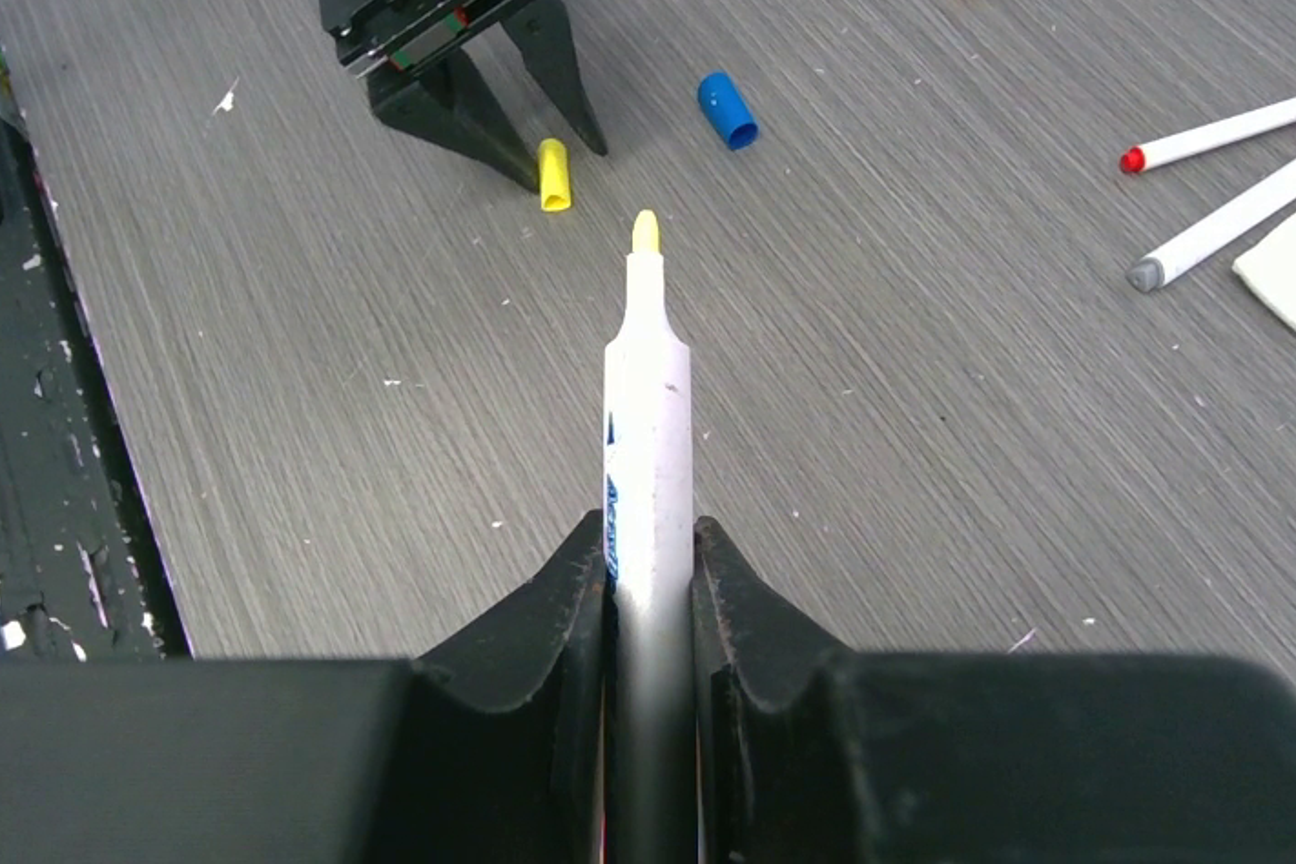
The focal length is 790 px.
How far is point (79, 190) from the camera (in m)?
0.386
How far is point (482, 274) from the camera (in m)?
0.337
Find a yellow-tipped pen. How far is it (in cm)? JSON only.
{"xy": [642, 248], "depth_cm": 12.0}
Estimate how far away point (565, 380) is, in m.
0.316
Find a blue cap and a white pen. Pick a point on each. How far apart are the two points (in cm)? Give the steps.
Blue cap: at (722, 106), depth ≈ 33.1 cm
White pen: at (648, 412), depth ≈ 11.0 cm
Offset across the image ≈ 13.8 cm
Depth offset = 33.1 − 11.0 = 22.1 cm
Straight-line distance = √(offset across the image² + depth offset²) = √(13.8² + 22.1²) = 26.1 cm
